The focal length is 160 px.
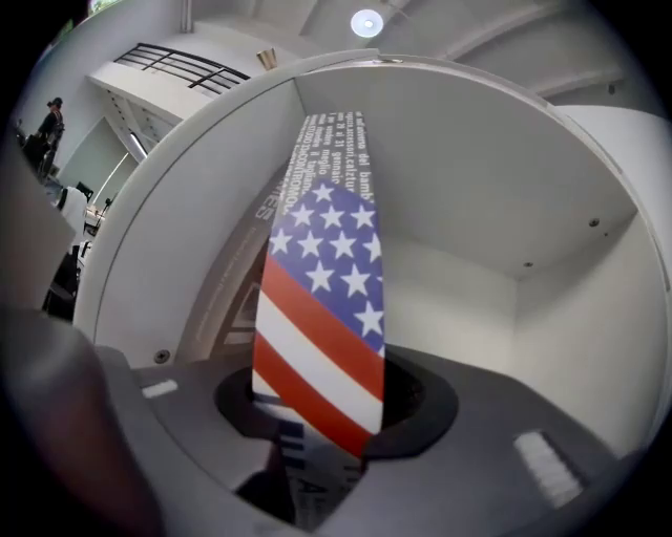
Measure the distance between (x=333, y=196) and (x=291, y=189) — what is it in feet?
0.07

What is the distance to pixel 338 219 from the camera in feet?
0.22

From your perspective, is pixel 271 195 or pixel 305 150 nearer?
pixel 305 150

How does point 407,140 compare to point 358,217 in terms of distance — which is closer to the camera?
point 358,217

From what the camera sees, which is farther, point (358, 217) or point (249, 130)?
point (249, 130)

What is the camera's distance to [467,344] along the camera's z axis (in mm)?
183

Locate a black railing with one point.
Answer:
(184, 66)

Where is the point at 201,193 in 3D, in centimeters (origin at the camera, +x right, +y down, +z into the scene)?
(-9.2, -4.9, 8.1)

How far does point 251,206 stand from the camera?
0.392 feet

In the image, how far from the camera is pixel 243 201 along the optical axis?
0.11 m

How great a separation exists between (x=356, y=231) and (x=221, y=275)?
102 millimetres

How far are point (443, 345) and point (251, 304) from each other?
250 millimetres

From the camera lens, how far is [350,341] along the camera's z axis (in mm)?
48

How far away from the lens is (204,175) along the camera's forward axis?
0.08 meters

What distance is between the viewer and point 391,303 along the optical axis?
23.0 centimetres

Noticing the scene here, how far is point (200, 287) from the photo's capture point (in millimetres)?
99

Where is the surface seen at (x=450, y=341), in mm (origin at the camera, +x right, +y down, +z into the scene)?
(166, 111, 191)

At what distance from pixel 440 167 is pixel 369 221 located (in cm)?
14.1
